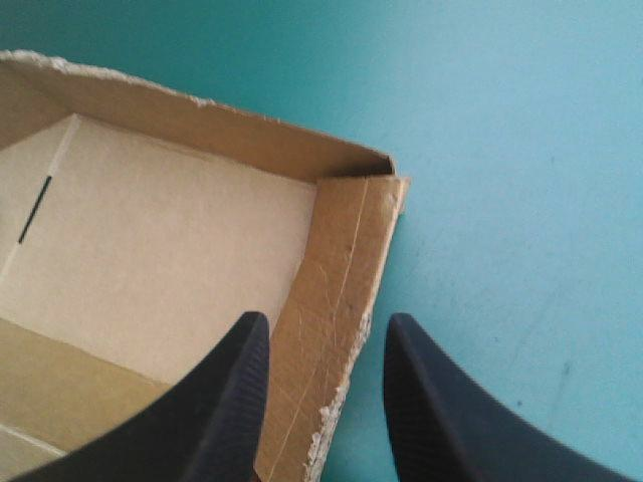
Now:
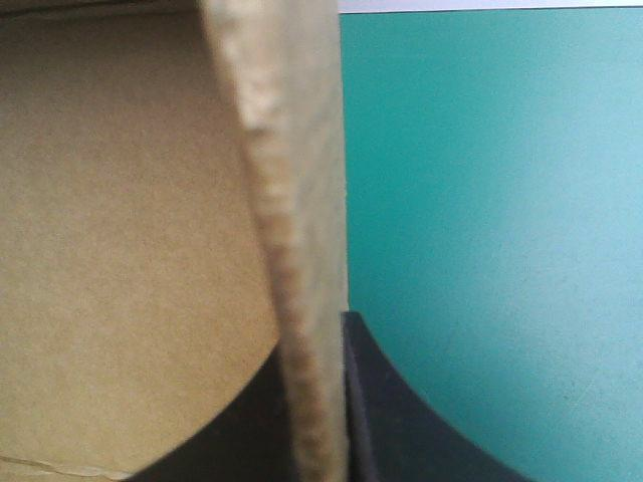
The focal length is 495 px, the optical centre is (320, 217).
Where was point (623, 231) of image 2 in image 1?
[469, 102]
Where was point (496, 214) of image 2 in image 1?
[358, 85]
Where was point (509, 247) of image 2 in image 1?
[370, 118]
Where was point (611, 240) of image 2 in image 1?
[458, 110]
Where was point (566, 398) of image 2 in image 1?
[415, 253]
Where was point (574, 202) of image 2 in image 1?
[428, 73]
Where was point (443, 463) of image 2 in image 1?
on the gripper
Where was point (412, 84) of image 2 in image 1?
out of view
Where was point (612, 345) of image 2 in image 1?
[454, 205]
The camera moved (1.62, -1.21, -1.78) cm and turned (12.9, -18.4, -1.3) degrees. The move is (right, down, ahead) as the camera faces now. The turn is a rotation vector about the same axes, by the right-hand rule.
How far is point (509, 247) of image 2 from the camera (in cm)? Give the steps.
Same point in image 1: (370, 118)
Lens distortion: small
With the camera's turn undone = (370, 118) rotated by (-12.9, 18.4, 1.3) degrees = (541, 231)
Disparity in x = 541 − 509 = 32 px
Pixels from centre = 541 − 320 = 221 px
Depth = (focal length × move right − pixels from centre × move ahead) / disparity = (495 × 1.62 − 221 × (-1.78)) / 32 = (801.9 − (-393.38)) / 32 = 1195.28 / 32 = 37.4 cm
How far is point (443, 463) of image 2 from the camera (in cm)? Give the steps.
Same point in image 1: it moves with the camera, so can't triangulate
Depth by eye ≈ 6.3 cm
